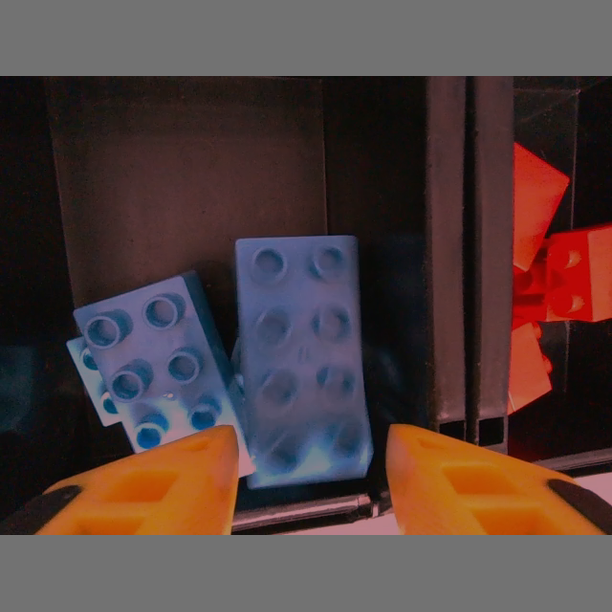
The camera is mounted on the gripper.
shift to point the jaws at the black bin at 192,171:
left by 45 mm / up by 56 mm
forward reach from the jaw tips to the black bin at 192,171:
79 mm
